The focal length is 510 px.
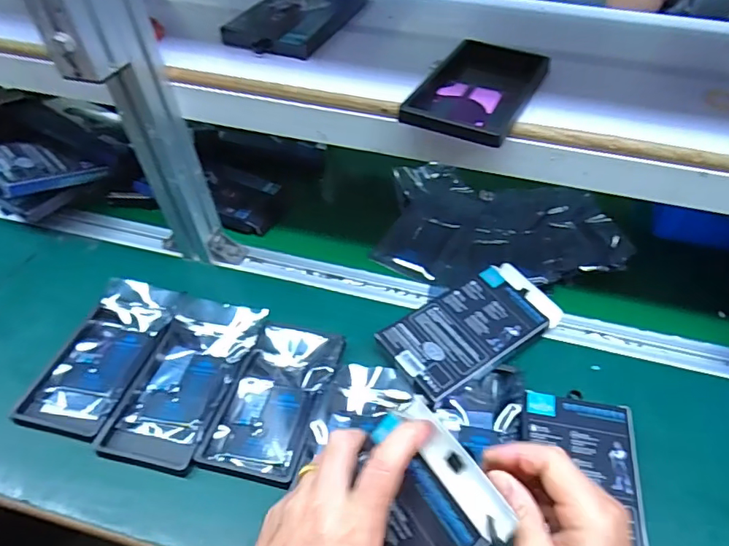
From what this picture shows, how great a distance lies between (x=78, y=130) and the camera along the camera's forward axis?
733mm

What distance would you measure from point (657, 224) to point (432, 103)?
0.396m

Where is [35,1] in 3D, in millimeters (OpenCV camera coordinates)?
(-244, -203, 404)

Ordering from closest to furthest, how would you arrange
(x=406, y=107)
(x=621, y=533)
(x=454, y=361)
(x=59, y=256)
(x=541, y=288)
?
(x=621, y=533) < (x=406, y=107) < (x=454, y=361) < (x=541, y=288) < (x=59, y=256)

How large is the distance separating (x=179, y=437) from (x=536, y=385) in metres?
0.344

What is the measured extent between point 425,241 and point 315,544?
43.3 centimetres

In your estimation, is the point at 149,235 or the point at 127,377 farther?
the point at 149,235

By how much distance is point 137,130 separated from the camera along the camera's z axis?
0.523m

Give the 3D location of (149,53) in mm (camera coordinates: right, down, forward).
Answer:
(-195, -201, 486)

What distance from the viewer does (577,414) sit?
44.7 centimetres

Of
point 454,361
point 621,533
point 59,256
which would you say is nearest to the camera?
point 621,533

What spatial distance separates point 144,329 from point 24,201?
0.829 ft

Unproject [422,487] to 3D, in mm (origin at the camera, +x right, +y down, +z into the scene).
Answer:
(35, 125, 295)

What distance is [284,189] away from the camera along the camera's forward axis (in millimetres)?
723

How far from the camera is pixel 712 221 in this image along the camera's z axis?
0.598 m

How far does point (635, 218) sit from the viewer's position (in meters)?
0.667

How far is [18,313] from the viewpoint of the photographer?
1.974 feet

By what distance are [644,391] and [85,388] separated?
1.833 feet

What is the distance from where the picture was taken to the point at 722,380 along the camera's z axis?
501 mm

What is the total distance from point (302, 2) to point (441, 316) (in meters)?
0.385

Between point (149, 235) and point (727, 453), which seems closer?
point (727, 453)

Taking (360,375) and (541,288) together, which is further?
(541,288)

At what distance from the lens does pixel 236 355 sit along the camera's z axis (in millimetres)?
538
